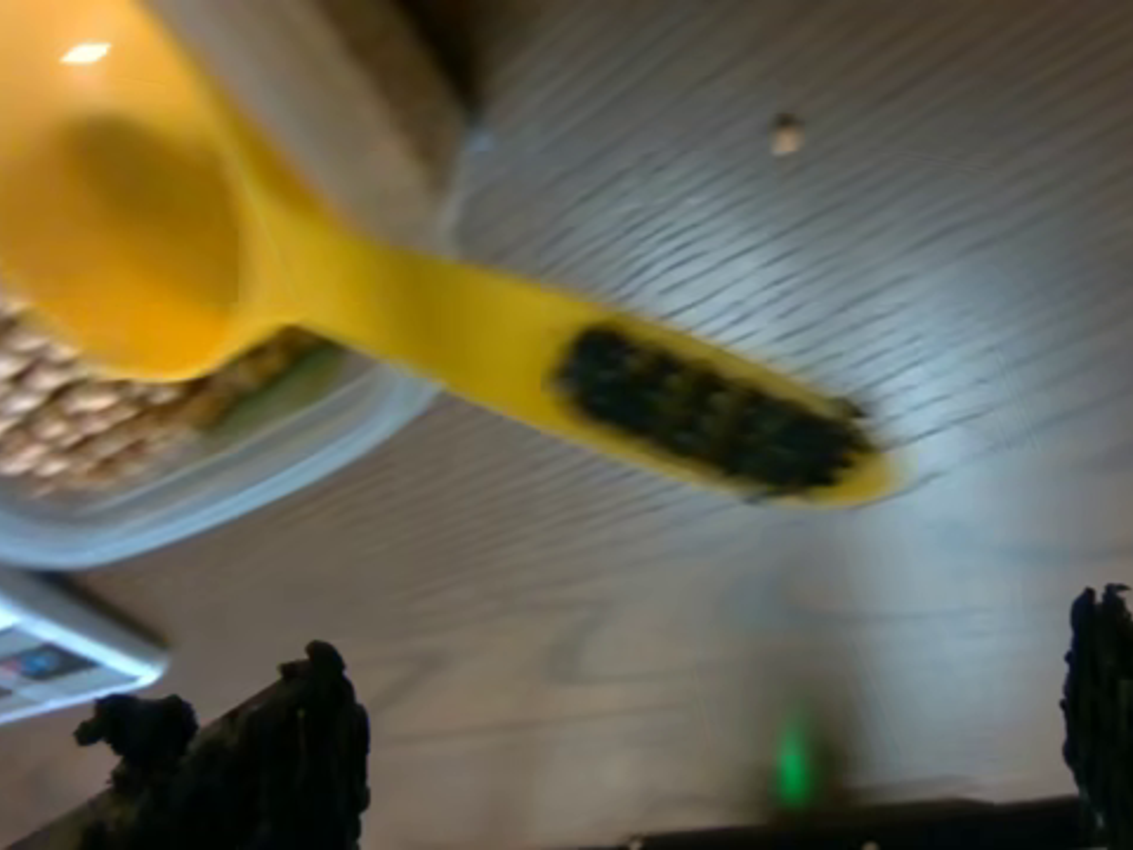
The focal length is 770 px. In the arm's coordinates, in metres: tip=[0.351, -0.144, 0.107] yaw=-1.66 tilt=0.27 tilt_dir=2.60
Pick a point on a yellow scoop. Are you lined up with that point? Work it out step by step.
Yellow scoop: at (168, 249)
Spot straight below the gripper: (745, 263)
Error right in the image ≈ -0.102 m
Error up in the image ≈ 0.025 m
Image right, in the arm's axes = (cos(yaw), sin(yaw)) = (cos(-1.66), sin(-1.66)) = (-0.089, -0.996)
Image up, in the arm's axes = (-sin(yaw), cos(yaw)) = (0.996, -0.089)
Move = error right * image right + error up * image up = -0.102 * (-0.089, -0.996) + 0.025 * (0.996, -0.089) = (0.034, 0.099) m
Target = tip + move = (0.351, -0.144) + (0.034, 0.099) = (0.385, -0.045) m
Distance to move = sqrt(0.034^2 + 0.099^2) = 0.105 m
Lined up (within 0.02 m)? 0.105 >= 0.02, so no
